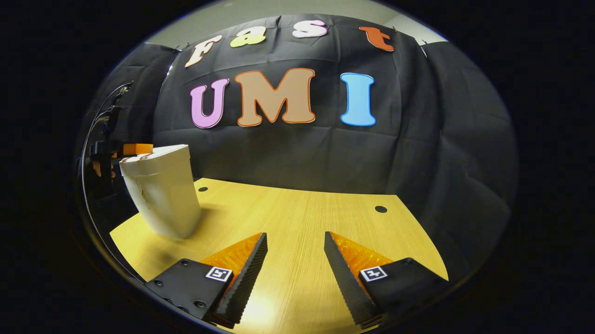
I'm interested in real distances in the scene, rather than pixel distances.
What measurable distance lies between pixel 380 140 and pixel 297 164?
15.91 inches

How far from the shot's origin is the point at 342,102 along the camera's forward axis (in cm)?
54.8

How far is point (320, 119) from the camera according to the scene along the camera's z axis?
594 mm

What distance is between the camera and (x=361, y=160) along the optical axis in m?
0.639

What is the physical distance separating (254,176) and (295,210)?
1.077 ft

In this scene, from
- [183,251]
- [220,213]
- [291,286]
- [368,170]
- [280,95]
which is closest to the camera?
[291,286]

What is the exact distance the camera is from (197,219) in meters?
0.435

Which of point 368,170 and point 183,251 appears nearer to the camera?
point 183,251

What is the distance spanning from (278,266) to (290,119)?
2.007 ft

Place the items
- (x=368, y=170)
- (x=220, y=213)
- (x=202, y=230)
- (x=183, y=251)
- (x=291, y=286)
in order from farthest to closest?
(x=368, y=170), (x=220, y=213), (x=202, y=230), (x=183, y=251), (x=291, y=286)

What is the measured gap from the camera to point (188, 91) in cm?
58.3

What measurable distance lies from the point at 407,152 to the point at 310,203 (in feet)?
1.795

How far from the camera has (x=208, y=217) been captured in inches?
18.44

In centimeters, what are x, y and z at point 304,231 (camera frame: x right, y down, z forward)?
(3.2, 16.9, 43.8)

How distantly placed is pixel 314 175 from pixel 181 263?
0.670m

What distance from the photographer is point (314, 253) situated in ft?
1.141

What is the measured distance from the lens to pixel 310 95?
21.78 inches

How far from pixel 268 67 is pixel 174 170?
636 millimetres

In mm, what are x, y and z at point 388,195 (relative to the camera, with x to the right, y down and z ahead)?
(487, 79, 678)

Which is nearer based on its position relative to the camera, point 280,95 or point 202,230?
point 202,230

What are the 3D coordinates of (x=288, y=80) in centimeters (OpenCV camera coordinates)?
(-2.5, -50.0, 53.0)

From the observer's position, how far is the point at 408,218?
0.473 m
